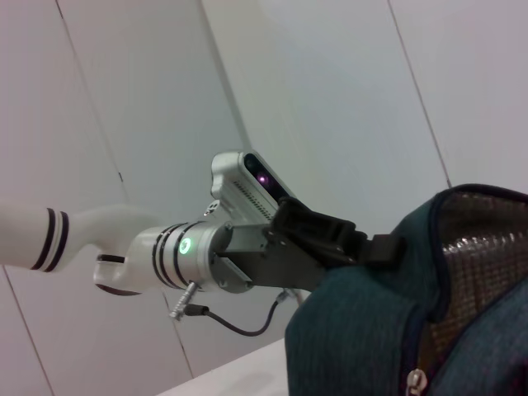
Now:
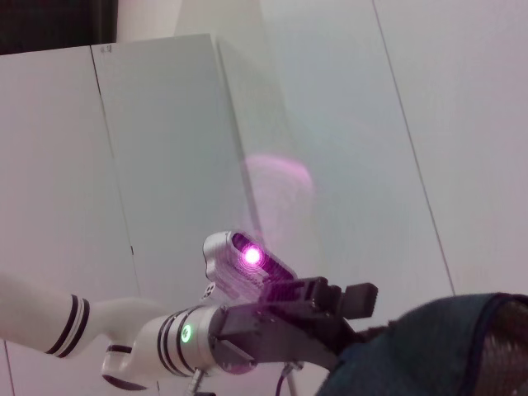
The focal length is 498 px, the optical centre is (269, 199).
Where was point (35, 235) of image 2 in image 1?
[18, 166]
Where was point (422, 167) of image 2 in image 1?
[406, 38]
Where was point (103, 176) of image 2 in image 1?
[76, 97]
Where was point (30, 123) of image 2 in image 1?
out of view
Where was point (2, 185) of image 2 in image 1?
out of view
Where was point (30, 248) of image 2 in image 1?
[15, 180]
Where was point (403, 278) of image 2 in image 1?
[393, 162]
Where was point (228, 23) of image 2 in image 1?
out of view
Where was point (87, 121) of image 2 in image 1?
[50, 40]
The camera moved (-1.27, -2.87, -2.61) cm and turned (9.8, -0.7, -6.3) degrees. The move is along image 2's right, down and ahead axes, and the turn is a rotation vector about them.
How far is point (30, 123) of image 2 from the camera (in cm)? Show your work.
Match in image 1: out of view, so can't triangulate
Depth by eye ≈ 141.7 cm
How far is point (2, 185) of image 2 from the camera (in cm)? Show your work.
Match in image 1: out of view, so can't triangulate
Depth by eye ≈ 139.1 cm
